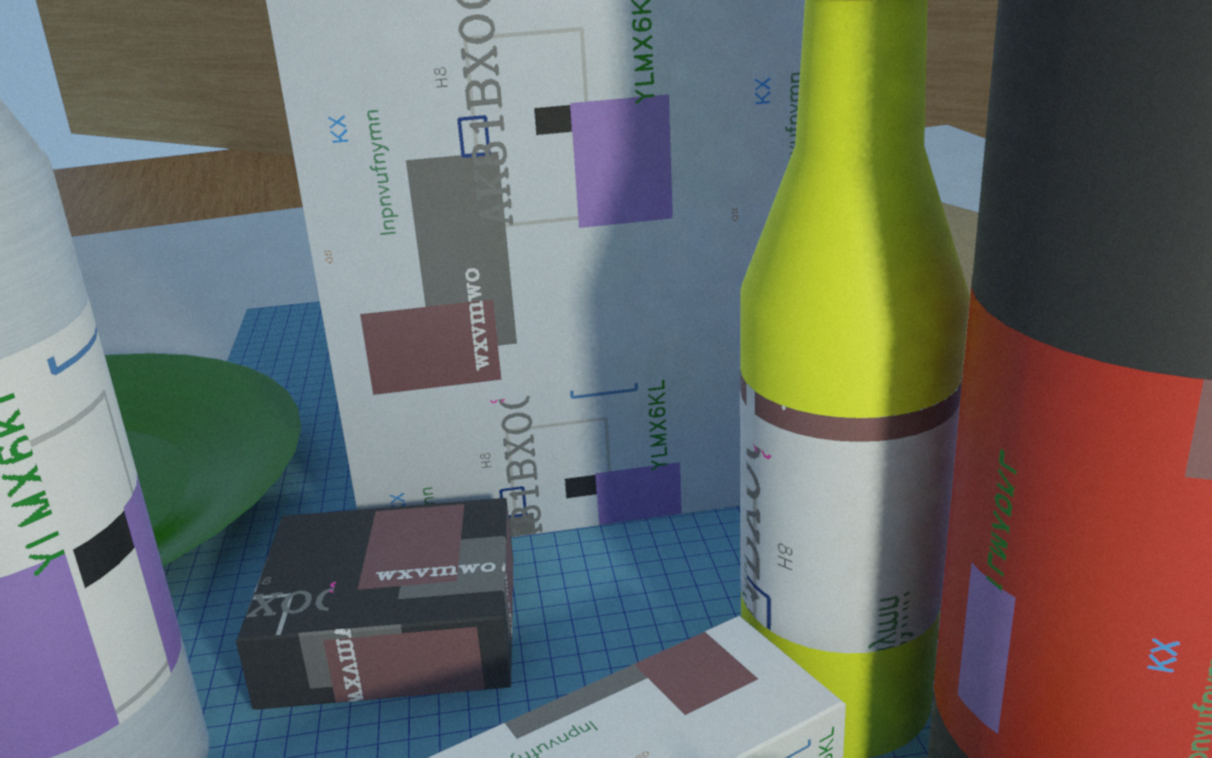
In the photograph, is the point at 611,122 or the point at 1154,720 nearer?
the point at 1154,720

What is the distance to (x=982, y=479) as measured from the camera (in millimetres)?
246

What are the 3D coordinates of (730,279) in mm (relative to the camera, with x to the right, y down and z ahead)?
(47, -37, 413)

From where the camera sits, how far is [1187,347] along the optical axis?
20.0 centimetres

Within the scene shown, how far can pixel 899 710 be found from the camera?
12.77 inches

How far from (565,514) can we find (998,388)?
0.239 meters

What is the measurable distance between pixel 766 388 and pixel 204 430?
1.098 feet

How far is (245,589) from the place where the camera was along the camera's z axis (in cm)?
42.3

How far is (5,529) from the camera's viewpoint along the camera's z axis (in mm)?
265

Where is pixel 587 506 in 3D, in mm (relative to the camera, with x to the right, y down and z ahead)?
(-7, 51, 445)

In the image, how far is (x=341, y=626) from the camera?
352mm

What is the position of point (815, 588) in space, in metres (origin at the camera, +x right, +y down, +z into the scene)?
(0.058, 0.058, 0.305)

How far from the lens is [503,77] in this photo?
36.9 cm

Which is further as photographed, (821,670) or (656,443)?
(656,443)

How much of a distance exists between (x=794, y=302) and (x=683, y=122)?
0.433ft

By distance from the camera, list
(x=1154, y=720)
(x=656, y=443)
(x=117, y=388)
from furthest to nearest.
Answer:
(x=117, y=388)
(x=656, y=443)
(x=1154, y=720)

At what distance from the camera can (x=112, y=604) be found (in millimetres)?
293

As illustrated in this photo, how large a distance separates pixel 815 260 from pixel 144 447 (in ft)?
1.238

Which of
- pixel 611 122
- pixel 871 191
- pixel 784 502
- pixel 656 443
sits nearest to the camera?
pixel 871 191

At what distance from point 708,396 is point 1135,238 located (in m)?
0.244

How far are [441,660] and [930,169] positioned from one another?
213mm

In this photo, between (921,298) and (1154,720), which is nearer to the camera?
(1154,720)

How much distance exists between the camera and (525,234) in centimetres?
39.3
